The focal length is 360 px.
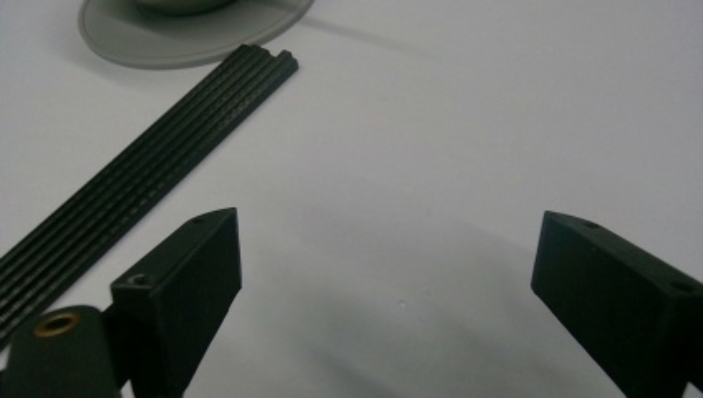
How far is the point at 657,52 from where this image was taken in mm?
187

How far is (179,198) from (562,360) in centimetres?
15.5

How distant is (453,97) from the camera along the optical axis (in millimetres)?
178

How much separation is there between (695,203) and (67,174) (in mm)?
267

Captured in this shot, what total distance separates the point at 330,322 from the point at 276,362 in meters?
0.022

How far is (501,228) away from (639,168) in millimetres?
68

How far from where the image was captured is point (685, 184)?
0.471 feet

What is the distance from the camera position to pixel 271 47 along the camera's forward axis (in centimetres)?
21.0

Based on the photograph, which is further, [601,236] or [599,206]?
[599,206]

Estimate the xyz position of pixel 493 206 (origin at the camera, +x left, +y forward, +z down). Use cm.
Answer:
(-5.7, 14.3, 0.3)

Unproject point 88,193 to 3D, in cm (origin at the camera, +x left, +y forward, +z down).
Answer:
(11.3, 15.4, -0.3)

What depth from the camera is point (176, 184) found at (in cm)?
15.9

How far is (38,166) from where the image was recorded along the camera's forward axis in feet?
0.556

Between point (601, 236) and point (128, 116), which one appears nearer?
point (601, 236)

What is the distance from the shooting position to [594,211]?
5.49 inches

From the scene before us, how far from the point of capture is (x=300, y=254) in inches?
5.39
